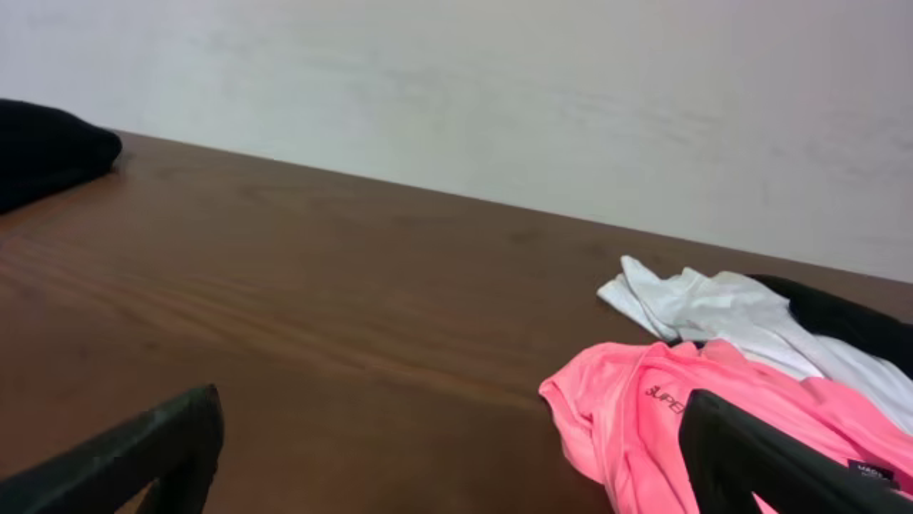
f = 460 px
**which way to nudge the arm for the pink cloth seen at (616, 394), left or right**
Right

**What side-to-side motion aligns the claw with the white cloth seen at (692, 307)?**
21.6 centimetres to the right

**What's the depth of the pink cloth seen at (616, 394) in this frame?**
29.0 centimetres

